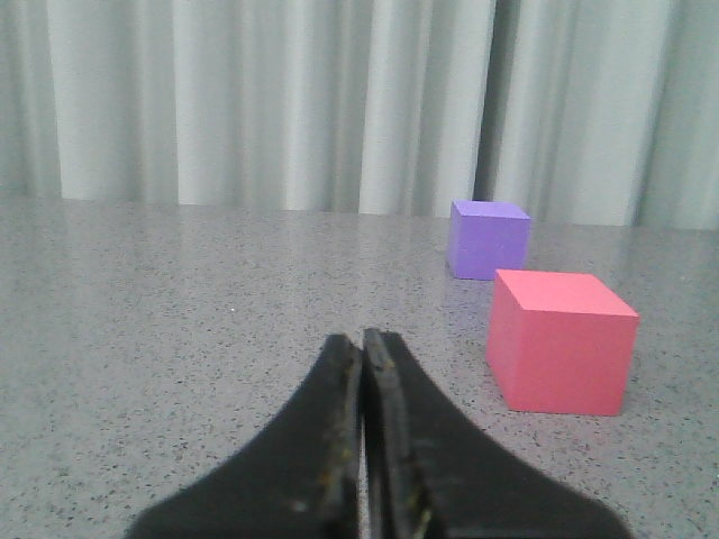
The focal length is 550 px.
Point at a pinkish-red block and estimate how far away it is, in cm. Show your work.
Pixel: (563, 331)
Endpoints: (488, 337), (633, 347)
Span in the image = √((633 − 488)² + (347 − 337)²) = 145 px
Actual span ≈ 8.2 cm
Distance = focal length × actual span ÷ span in the image = 550 × 8.2 ÷ 145 = 31.1 cm
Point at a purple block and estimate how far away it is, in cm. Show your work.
Pixel: (490, 230)
Endpoints: (450, 238), (527, 242)
Span in the image = √((527 − 450)² + (242 − 238)²) = 77 px
Actual span ≈ 6.8 cm
Distance = focal length × actual span ÷ span in the image = 550 × 6.8 ÷ 77 = 48.6 cm
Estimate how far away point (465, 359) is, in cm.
35.3
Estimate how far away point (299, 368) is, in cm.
33.2
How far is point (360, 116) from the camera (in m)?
0.707
